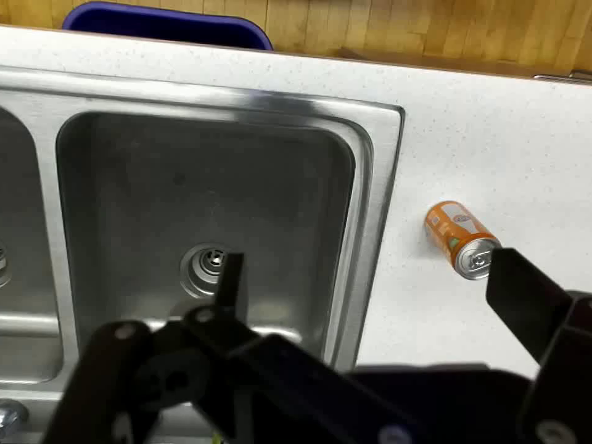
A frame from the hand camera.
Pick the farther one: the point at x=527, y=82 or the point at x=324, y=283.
point at x=324, y=283
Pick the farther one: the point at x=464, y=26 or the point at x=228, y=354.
point at x=464, y=26
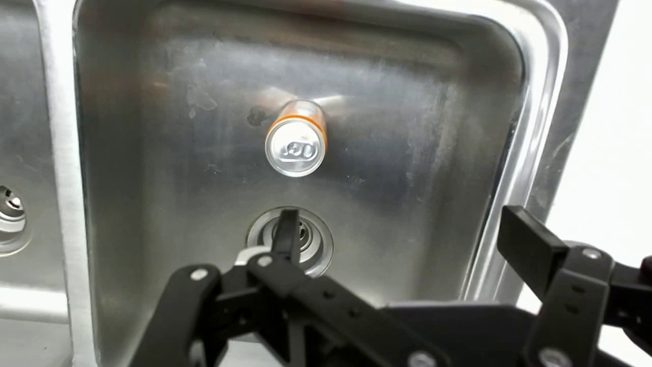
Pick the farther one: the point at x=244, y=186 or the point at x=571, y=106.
point at x=244, y=186
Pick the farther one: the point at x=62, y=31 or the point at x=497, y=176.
point at x=497, y=176
